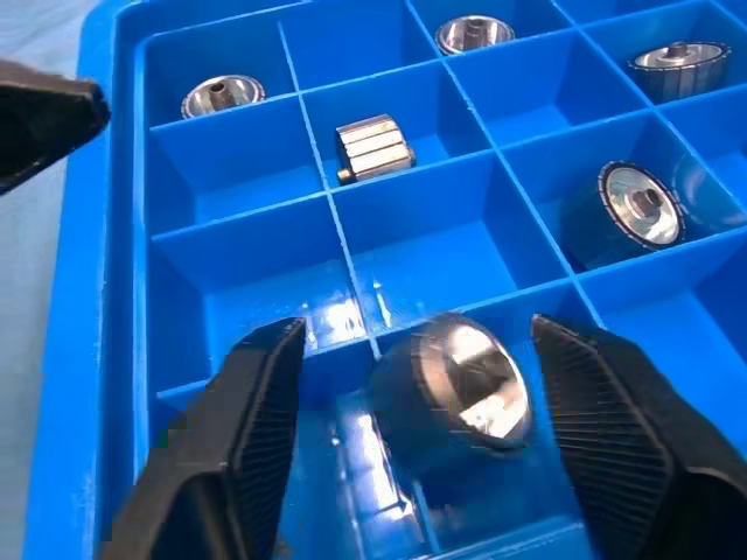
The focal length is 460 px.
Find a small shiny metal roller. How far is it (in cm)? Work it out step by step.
Position in the image: (224, 92)
Edge pixels: (182, 102), (259, 84)
Apparent size = √((259 - 182)² + (102 - 84)²) = 79 px
Actual size ≈ 3.1 cm
Distance from the camera = focal length · actual size / apparent size = 460 · 3.1 / 79 = 18.1 cm
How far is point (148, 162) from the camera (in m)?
0.148
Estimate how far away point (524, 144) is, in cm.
14.2
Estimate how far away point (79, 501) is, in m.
0.088
